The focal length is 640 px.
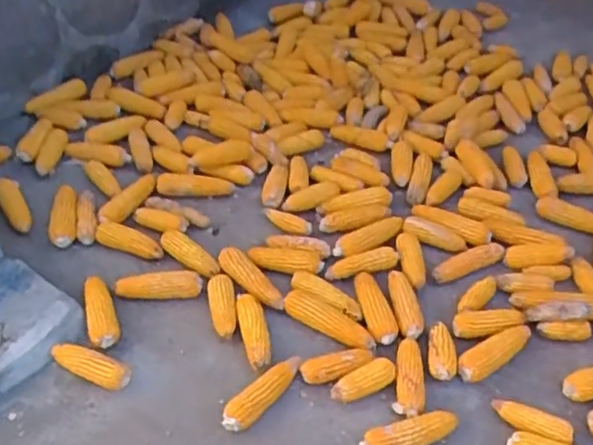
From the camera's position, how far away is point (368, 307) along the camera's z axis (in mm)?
1424

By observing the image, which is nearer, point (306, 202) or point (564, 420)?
point (564, 420)

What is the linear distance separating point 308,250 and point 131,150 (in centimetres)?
66.3

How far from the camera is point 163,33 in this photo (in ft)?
7.396

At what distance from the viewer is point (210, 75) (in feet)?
7.164

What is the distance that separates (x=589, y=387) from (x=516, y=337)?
0.177 m

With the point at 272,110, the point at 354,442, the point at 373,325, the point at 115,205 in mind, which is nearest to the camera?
the point at 354,442

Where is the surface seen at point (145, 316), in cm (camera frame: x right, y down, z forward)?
(-35.2, 21.8, 148.5)

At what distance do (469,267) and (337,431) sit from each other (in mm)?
560

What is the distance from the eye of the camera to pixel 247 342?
1.392 metres

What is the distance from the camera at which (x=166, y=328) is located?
57.92 inches

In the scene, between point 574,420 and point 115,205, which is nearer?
point 574,420

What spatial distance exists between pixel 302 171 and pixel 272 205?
0.571ft

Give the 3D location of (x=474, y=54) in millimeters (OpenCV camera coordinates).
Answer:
(678, -641, 2425)

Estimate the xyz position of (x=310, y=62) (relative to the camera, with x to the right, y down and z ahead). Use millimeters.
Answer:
(49, -563, 2243)

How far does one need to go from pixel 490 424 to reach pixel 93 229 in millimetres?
1056

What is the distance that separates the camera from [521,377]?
4.616ft

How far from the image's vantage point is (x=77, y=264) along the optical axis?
163.2cm

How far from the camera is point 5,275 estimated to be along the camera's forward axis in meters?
1.488

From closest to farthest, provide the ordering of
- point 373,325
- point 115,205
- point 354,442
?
point 354,442 → point 373,325 → point 115,205

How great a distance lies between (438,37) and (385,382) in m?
1.615

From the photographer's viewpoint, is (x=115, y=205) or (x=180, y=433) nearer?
(x=180, y=433)

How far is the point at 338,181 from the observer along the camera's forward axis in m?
1.818
